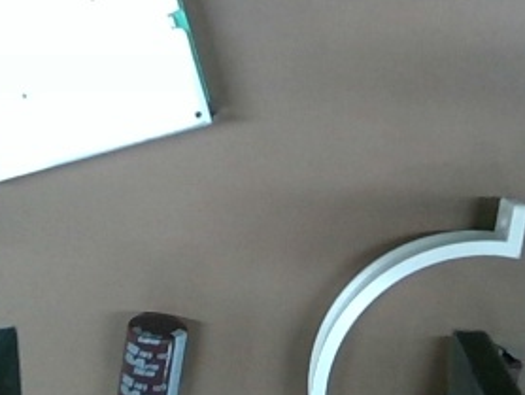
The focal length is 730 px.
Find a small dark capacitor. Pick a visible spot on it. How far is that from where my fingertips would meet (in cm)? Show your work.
Where the fingertips would meet: at (233, 370), depth ~ 16.4 cm
Small dark capacitor: at (150, 369), depth ~ 35.3 cm
Ahead = object depth - fingertip depth = 35.3 - 16.4 = 18.9 cm
Right of the fingertips ~ -5.2 cm
Down from the fingertips ~ 7.1 cm
Straight-line distance = sqrt(ahead**2 + right**2 + down**2) = sqrt(18.9**2 + (-5.2)**2 + 7.1**2) = 20.8 cm
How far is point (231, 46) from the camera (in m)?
0.364
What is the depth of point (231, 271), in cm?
37.5
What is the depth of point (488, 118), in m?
0.367
